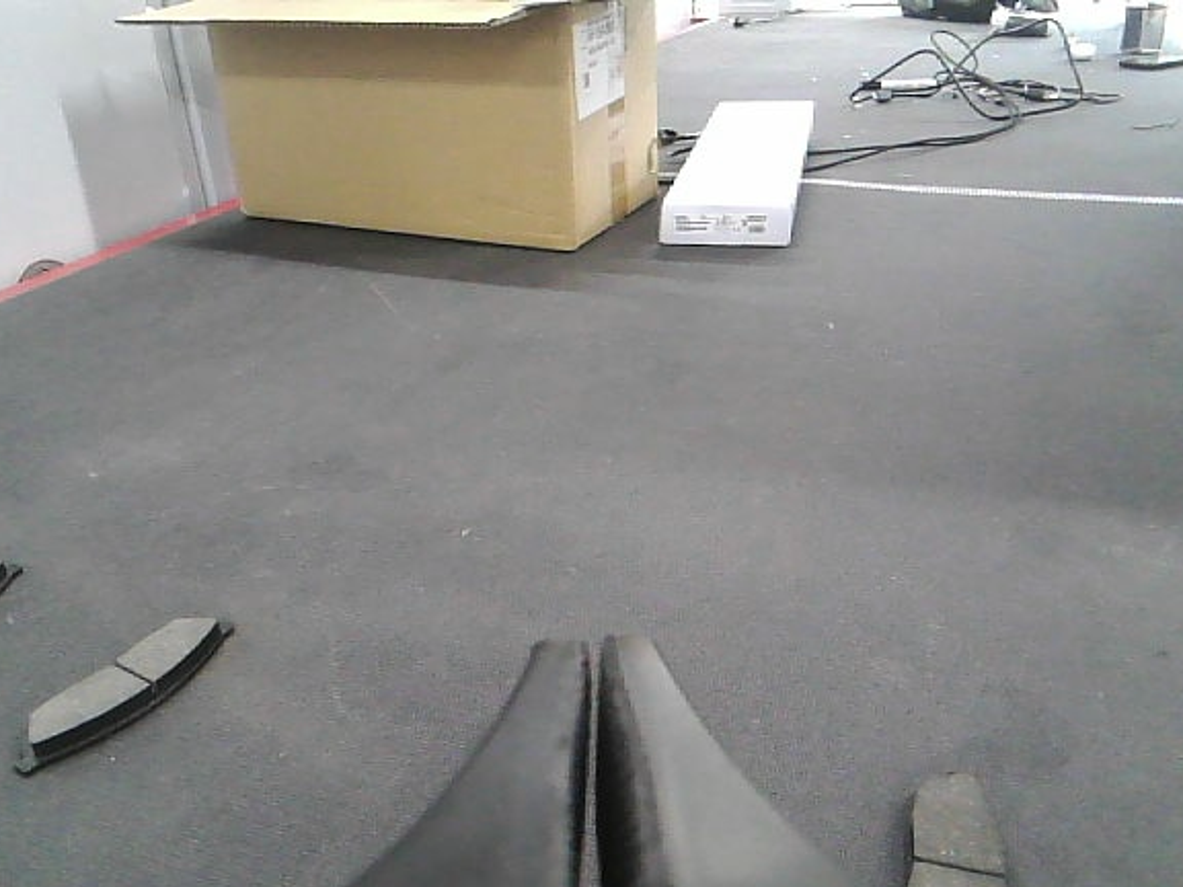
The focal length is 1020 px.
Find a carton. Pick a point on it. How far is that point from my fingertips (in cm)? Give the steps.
Where the fingertips would meet: at (595, 716), depth: about 12.0 cm
Carton: at (493, 122), depth: about 103.9 cm
Forward = object depth - fingertip depth = 103.9 - 12.0 = 91.9 cm
Right of the fingertips: about -10.3 cm
Down from the fingertips: about -37.8 cm
Distance = sqrt(forward^2 + right^2 + down^2) = sqrt(91.9^2 + (-10.3)^2 + (-37.8)^2) = 99.9 cm
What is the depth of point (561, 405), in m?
0.756
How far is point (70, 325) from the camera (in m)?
0.946
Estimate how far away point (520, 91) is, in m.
1.010
